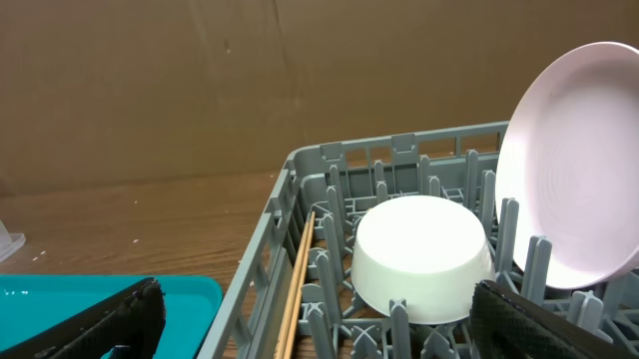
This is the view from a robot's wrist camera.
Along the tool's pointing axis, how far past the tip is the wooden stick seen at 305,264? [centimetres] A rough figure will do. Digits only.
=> 21
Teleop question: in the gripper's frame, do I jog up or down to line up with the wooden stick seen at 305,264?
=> down
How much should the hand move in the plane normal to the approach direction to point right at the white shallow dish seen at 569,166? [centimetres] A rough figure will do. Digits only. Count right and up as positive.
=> (20, -3)
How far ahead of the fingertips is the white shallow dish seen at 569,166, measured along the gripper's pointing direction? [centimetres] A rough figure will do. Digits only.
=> 17
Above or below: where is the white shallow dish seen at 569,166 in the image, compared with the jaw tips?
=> above
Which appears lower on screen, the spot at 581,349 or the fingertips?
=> the spot at 581,349
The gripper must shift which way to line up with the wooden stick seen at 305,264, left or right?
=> left
